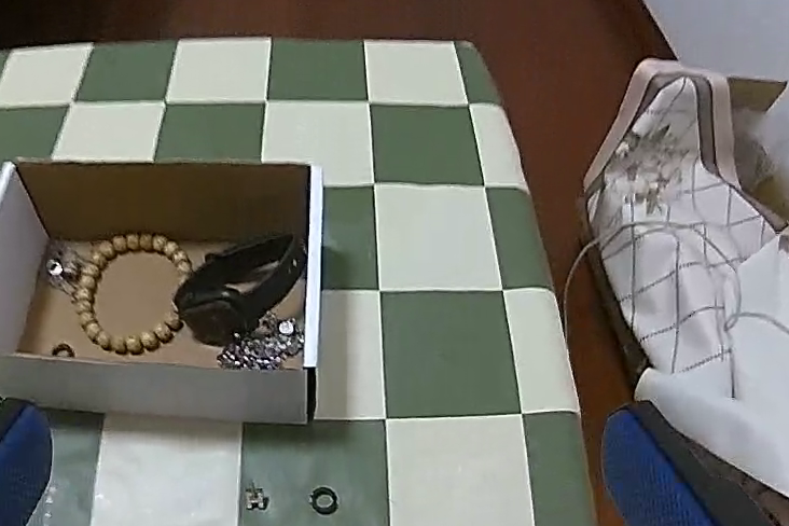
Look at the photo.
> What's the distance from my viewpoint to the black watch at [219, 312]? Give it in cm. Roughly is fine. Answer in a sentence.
In camera coordinates, the black watch at [219, 312] has a depth of 35 cm.
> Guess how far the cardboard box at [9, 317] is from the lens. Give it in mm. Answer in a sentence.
From where the picture was taken, the cardboard box at [9, 317] is about 348 mm away.
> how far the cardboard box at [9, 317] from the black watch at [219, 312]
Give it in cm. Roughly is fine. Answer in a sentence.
The segment joining the cardboard box at [9, 317] and the black watch at [219, 312] has a length of 13 cm.
